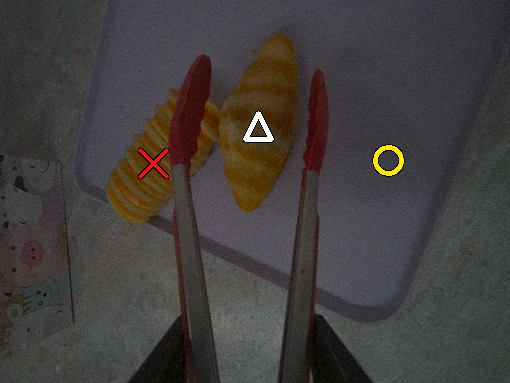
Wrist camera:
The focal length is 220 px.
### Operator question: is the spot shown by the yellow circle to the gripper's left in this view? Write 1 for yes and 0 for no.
0

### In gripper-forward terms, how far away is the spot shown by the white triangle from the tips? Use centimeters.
The spot shown by the white triangle is 11.3 cm ahead.

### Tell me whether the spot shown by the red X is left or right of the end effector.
That's left.

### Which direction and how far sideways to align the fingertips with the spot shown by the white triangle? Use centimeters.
Approximately 1.0 cm right.

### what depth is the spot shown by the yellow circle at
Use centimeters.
That's 18.3 cm.

